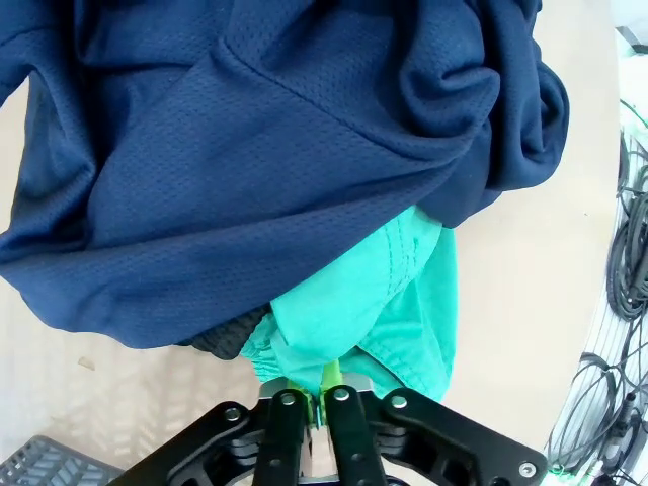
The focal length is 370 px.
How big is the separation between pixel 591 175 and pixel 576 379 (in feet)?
1.22

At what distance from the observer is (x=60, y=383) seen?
19.1 centimetres

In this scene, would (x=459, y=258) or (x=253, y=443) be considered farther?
(x=459, y=258)

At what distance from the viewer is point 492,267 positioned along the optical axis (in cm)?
25.5

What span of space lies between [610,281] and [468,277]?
0.43 metres

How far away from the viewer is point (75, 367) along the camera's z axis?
0.636 ft

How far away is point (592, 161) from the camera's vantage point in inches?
11.05

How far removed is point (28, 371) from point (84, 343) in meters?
0.06

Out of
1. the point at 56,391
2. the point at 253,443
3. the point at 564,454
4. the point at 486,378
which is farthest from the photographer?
the point at 564,454

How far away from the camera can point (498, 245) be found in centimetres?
25.6

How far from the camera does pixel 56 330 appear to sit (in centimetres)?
19.1

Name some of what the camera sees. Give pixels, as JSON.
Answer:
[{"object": "navy mesh cloth", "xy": [264, 152]}, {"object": "green garment", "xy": [385, 305]}]

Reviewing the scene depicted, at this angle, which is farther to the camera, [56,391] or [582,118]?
[582,118]

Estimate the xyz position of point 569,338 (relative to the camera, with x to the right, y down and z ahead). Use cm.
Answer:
(22.9, 8.6, 27.9)

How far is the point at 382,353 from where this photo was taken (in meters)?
0.15

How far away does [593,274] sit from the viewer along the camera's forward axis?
28.4 cm

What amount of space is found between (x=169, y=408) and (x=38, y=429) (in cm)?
11.7

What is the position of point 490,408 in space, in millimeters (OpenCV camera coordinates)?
(139, 135, 262)
